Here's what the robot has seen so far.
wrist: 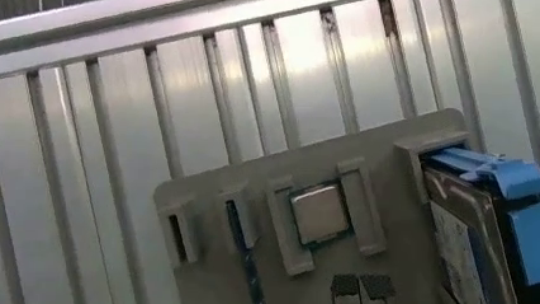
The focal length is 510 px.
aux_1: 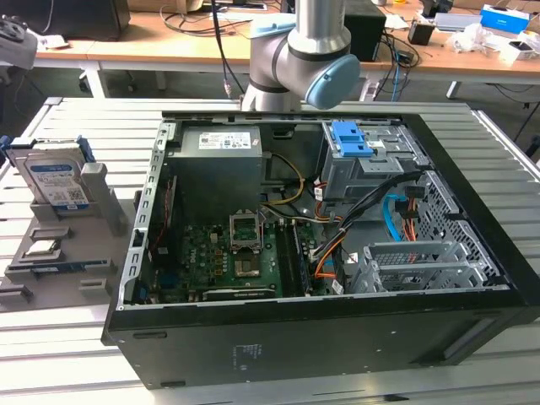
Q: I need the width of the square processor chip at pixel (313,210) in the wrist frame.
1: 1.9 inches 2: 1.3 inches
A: 2: 1.3 inches
